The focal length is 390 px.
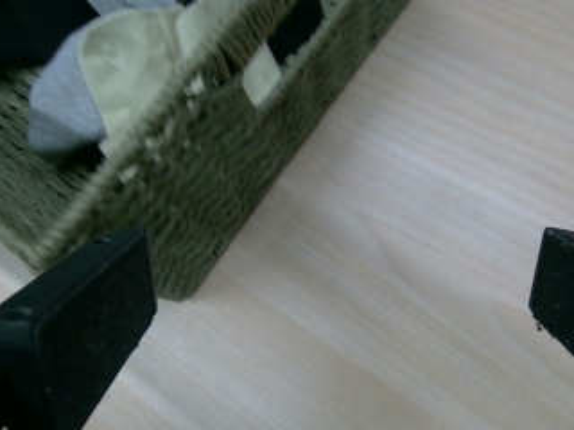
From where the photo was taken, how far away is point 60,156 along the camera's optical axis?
0.243 meters

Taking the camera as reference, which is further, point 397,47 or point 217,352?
point 397,47

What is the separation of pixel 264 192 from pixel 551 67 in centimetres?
18.8

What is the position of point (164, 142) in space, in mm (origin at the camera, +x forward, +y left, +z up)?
(126, 39, 23)

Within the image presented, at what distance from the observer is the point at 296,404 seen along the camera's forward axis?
0.656 feet

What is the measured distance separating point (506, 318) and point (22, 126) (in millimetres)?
320

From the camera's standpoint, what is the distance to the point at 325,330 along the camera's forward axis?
20.7cm

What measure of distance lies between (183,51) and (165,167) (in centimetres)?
13.7

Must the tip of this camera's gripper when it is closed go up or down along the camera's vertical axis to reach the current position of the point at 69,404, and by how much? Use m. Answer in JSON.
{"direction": "down", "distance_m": 0.024}

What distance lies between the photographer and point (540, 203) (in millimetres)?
205

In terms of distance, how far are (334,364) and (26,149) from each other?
23.8 centimetres

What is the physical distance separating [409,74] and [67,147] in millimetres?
210

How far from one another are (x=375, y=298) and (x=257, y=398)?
8.1 cm

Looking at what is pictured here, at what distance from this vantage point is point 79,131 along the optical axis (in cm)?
23.3

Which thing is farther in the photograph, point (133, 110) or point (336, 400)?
point (133, 110)

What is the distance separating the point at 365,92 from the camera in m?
0.239

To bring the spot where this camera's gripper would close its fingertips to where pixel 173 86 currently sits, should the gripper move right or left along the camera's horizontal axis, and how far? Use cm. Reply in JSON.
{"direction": "left", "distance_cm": 4.9}

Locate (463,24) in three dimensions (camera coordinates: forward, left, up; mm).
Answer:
(241, -113, 122)

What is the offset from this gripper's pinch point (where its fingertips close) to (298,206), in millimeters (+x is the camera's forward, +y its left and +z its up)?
(115, 8, 11)

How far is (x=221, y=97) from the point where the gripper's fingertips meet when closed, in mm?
67

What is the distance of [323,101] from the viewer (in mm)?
221

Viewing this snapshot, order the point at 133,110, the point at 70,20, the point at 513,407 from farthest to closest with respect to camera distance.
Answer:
the point at 70,20, the point at 133,110, the point at 513,407

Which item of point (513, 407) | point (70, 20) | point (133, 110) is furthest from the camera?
point (70, 20)

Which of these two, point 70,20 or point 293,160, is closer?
point 293,160

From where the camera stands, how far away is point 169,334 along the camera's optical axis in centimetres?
22.0

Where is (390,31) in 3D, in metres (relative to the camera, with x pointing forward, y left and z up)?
(0.248, -0.067, 0.119)

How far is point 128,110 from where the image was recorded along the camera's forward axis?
0.231 metres
